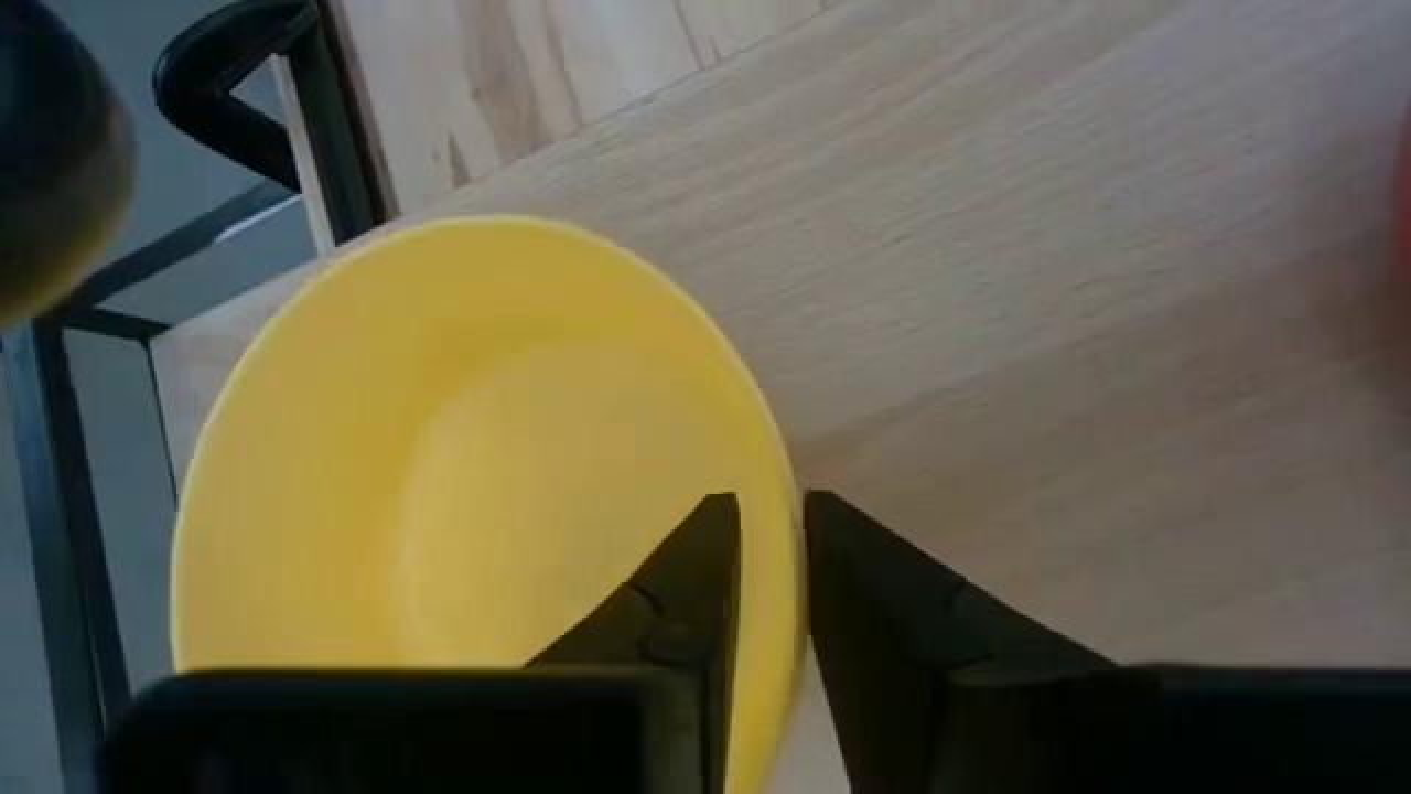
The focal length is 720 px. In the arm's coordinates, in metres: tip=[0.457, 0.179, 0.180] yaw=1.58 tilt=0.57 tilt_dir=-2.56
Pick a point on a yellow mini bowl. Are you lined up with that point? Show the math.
Yellow mini bowl: at (464, 440)
Where the gripper would land: (825, 519)
Error right in the image ≈ -0.072 m
Error up in the image ≈ 0.016 m
Image right, in the arm's axes = (cos(yaw), sin(yaw)) = (cos(1.58), sin(1.58)) = (-0.009, 1.000)
Image up, in the arm's axes = (-sin(yaw), cos(yaw)) = (-1.000, -0.009)
Move = error right × image right + error up × image up = -0.072 × (-0.009, 1.000) + 0.016 × (-1.000, -0.009) = (-0.015, -0.072) m
Goal = tip + move = (0.457, 0.179) + (-0.015, -0.072) = (0.442, 0.107) m
Distance to move = √((-0.015)² + (-0.072)²) = 0.074 m
Lined up (within 0.02 m)? 0.074 ≥ 0.02, so no
